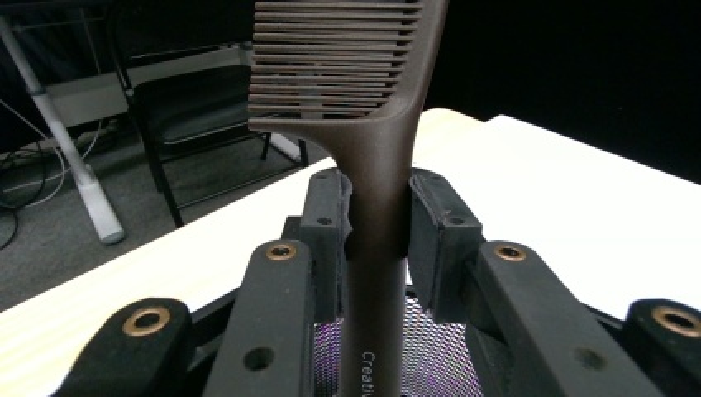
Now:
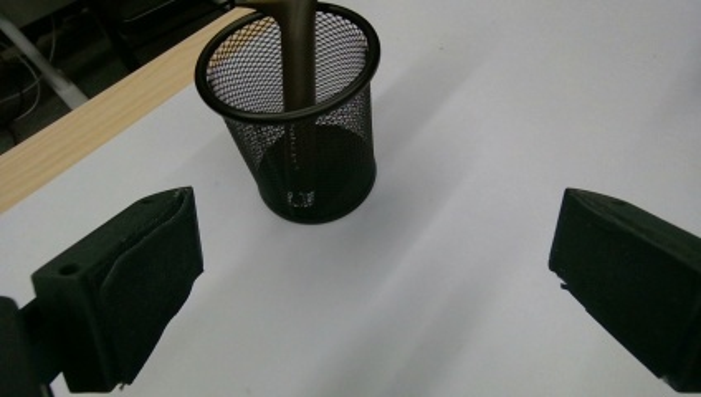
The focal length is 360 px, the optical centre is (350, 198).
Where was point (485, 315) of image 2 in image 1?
out of view
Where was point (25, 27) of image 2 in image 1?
[72, 127]
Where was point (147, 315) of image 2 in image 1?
on the gripper
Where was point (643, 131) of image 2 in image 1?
out of view
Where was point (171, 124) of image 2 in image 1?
hidden
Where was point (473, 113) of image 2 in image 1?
out of view
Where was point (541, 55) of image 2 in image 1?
hidden
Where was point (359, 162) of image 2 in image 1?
out of view
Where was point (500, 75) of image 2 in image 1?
hidden
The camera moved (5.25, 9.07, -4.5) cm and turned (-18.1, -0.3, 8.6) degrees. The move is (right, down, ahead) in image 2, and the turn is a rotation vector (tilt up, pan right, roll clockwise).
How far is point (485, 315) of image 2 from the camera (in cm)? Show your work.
Match in image 1: out of view, so can't triangulate
Depth ≈ 19.3 cm
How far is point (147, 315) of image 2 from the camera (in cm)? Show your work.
Match in image 1: it moves with the camera, so can't triangulate
Depth ≈ 7.1 cm
